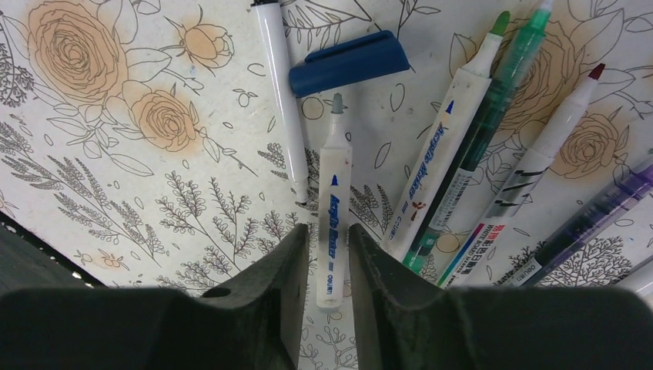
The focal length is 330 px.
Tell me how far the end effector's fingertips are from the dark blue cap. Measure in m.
0.073 m
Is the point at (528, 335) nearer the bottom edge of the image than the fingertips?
yes
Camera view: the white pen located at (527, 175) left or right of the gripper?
right
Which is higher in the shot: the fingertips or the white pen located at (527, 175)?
the white pen located at (527, 175)
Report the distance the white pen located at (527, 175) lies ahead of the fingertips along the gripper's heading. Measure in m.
0.005 m
